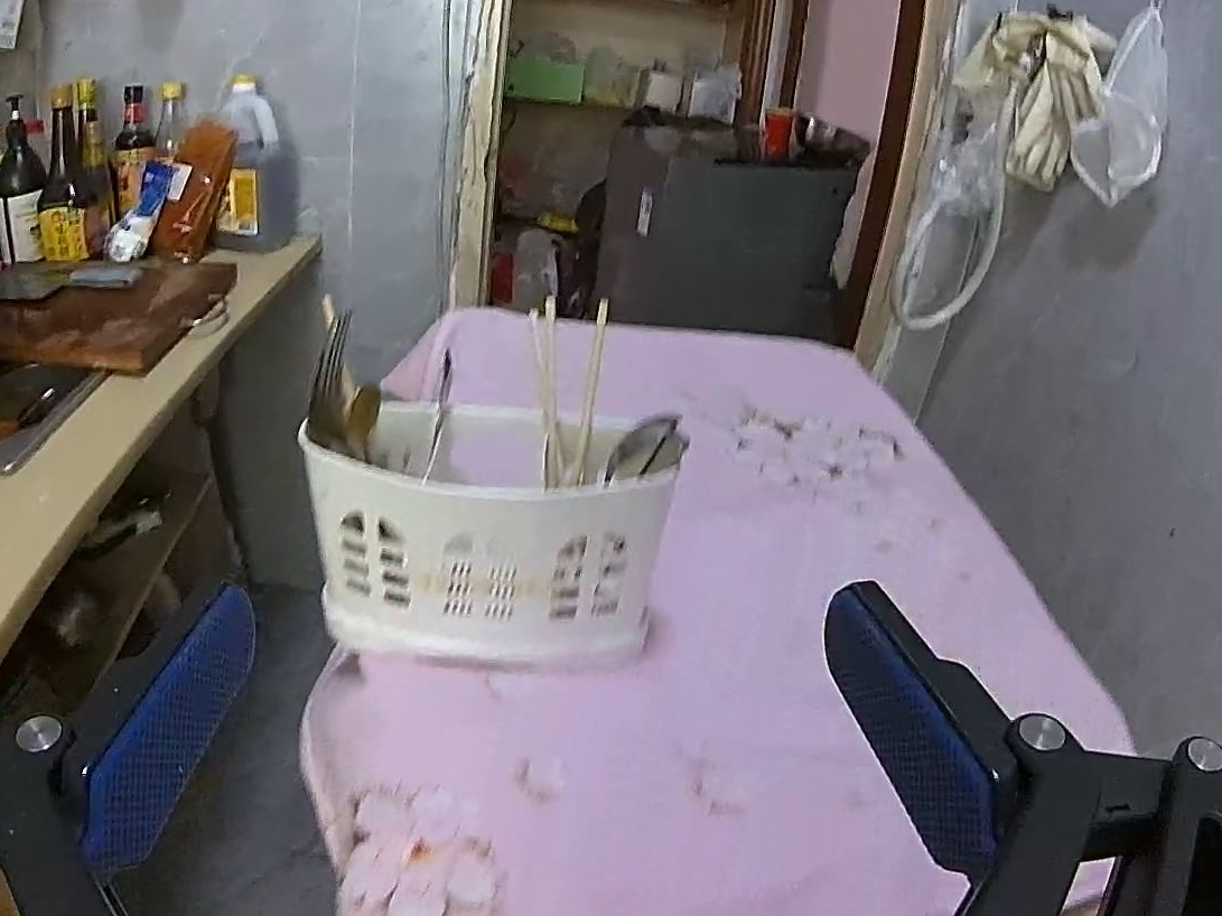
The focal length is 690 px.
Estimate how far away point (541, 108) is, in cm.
210.5
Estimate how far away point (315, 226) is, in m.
0.992
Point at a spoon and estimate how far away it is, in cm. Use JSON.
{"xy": [642, 447], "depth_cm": 32.8}
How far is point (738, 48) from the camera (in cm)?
200.6
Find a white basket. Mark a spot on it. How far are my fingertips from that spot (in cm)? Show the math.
Where the fingertips would meet: pixel (540, 569), depth ≈ 13.1 cm
White basket: pixel (491, 534), depth ≈ 31.3 cm
Forward = object depth - fingertip depth = 31.3 - 13.1 = 18.2 cm
Right of the fingertips ≈ -2.3 cm
Down from the fingertips ≈ 3.2 cm
Total distance = sqrt(forward^2 + right^2 + down^2) = sqrt(18.2^2 + (-2.3)^2 + 3.2^2) = 18.6 cm
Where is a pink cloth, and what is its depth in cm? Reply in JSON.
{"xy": [776, 674], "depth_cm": 35.9}
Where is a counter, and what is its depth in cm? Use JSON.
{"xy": [26, 506], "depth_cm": 39.8}
